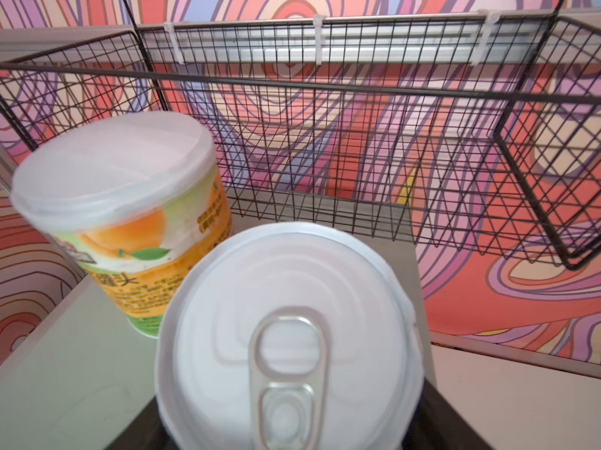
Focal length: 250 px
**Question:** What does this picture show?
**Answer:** A close view of the silvery top of a pull-tab can, with a plastic-lidded container with orange fruit on its label beside it, and a black wire basket in front of a colourful swirl-patterned backdrop.

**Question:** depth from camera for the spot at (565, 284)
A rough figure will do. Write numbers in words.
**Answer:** thirty-nine centimetres

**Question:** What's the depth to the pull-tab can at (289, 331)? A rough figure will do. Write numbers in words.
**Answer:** seven centimetres

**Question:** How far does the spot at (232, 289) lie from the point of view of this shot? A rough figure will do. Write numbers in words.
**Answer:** nine centimetres

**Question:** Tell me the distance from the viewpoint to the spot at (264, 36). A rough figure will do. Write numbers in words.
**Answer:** twenty-four centimetres

